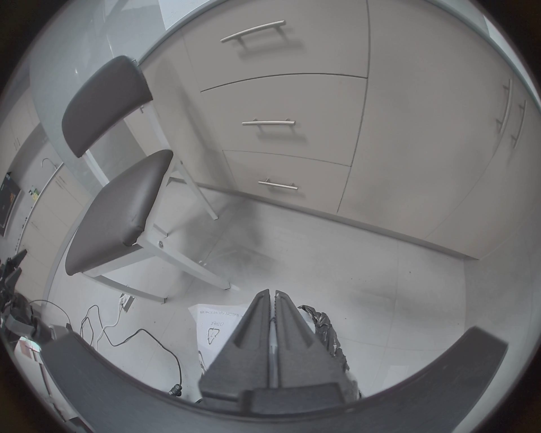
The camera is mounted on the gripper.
From this vantage point, how far off is the spot at pixel (286, 150)? Report lengths in millimetres.
Answer: about 414 millimetres
What distance is the spot at pixel (226, 264) from the camera at? Report lengths in millimetres.
Answer: about 600 millimetres
Which is the more faraway one, the spot at pixel (252, 107) or the spot at pixel (204, 172)?
Answer: the spot at pixel (204, 172)
does the spot at pixel (330, 129) sit further than 700 millimetres away from the lens
Reply YES or NO.
Answer: NO
